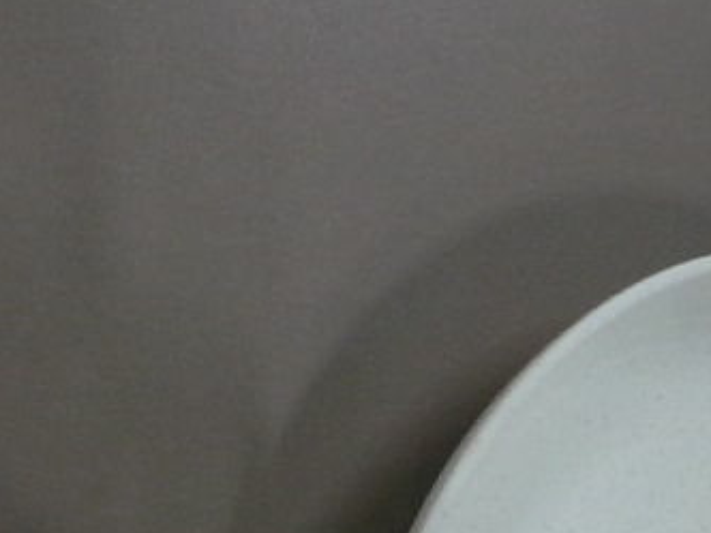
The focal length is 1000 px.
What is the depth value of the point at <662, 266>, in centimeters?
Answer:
23.8
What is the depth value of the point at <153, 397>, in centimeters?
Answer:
18.2
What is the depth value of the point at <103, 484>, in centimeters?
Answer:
17.6
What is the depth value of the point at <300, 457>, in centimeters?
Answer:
19.3
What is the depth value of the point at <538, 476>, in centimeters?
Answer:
20.3
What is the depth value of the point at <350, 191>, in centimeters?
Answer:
20.4
